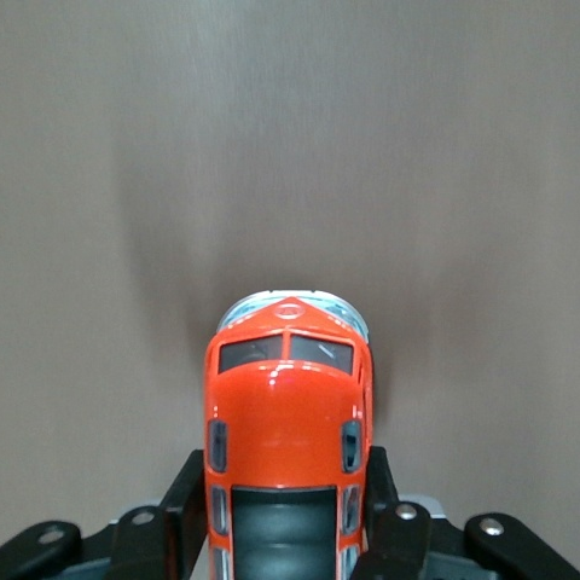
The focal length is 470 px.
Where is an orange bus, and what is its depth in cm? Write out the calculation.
Location: (288, 363)
Opposite edges: (206, 435), (371, 435)
Apparent size = 371 - 206 = 165 px
True size: about 4.4 cm
Depth = focal length * true size / apparent size = 470 * 4.4 / 165 = 12.5 cm
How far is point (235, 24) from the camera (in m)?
0.15
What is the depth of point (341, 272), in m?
0.16
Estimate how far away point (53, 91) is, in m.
0.15
